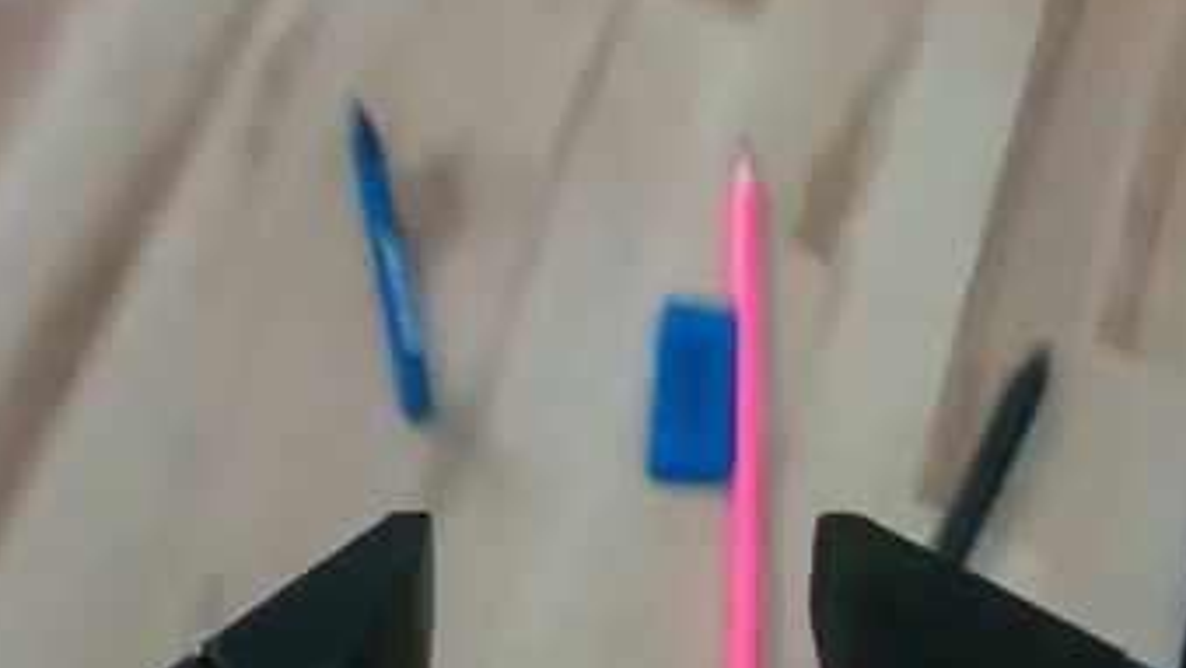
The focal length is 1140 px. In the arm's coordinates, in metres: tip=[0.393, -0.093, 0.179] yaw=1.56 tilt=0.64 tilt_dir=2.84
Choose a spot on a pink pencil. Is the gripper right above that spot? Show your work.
Pink pencil: pixel (746, 222)
Spot straight below the gripper: (427, 639)
Error right in the image: about 0.090 m
Error up in the image: about 0.119 m
Image right, in the arm's axes = (cos(yaw), sin(yaw)) = (cos(1.56), sin(1.56)) = (0.011, 1.000)
Image up, in the arm's axes = (-sin(yaw), cos(yaw)) = (-1.000, 0.011)
Move = error right * image right + error up * image up = 0.090 * (0.011, 1.000) + 0.119 * (-1.000, 0.011) = (-0.118, 0.091) m
Target = tip + move = (0.393, -0.093) + (-0.118, 0.091) = (0.275, -0.002) m
Length of the move = sqrt((-0.118)^2 + 0.091^2) = 0.149 m
Lined up (within 0.02 m)? 0.149 >= 0.02, so no
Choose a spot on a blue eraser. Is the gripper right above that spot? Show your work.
Blue eraser: pixel (690, 393)
Spot straight below the gripper: (427, 639)
Error right in the image: about 0.070 m
Error up in the image: about 0.067 m
Image right, in the arm's axes = (cos(yaw), sin(yaw)) = (cos(1.56), sin(1.56)) = (0.011, 1.000)
Image up, in the arm's axes = (-sin(yaw), cos(yaw)) = (-1.000, 0.011)
Move = error right * image right + error up * image up = 0.070 * (0.011, 1.000) + 0.067 * (-1.000, 0.011) = (-0.066, 0.071) m
Target = tip + move = (0.393, -0.093) + (-0.066, 0.071) = (0.327, -0.022) m
Length of the move = sqrt((-0.066)^2 + 0.071^2) = 0.097 m
Lined up (within 0.02 m)? 0.097 >= 0.02, so no
